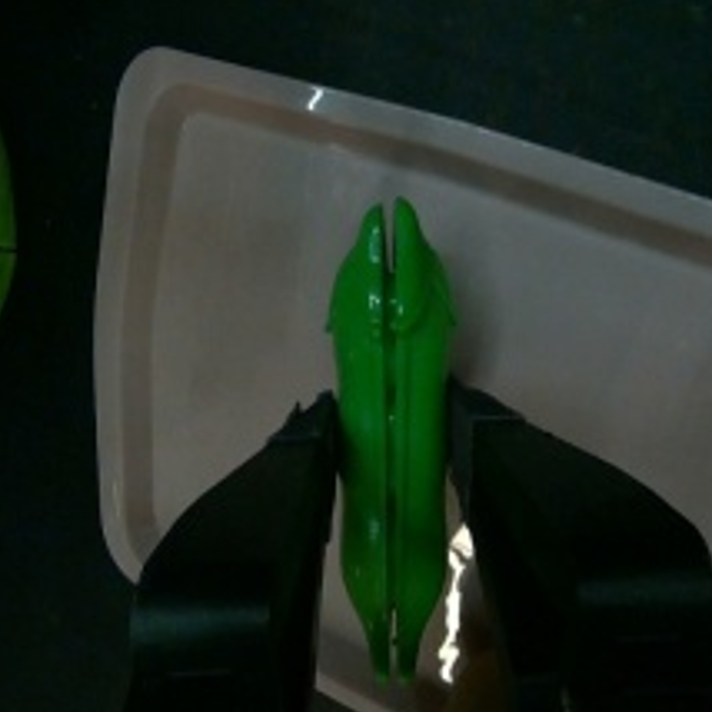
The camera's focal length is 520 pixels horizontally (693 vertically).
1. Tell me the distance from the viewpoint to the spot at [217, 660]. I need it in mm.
71 mm
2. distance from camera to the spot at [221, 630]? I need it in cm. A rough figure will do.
7 cm
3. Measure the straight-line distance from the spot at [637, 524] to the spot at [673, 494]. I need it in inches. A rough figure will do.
3 in
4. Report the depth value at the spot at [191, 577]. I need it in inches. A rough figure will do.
3 in
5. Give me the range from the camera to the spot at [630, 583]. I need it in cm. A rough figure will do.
7 cm
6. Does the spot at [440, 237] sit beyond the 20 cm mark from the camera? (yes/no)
No
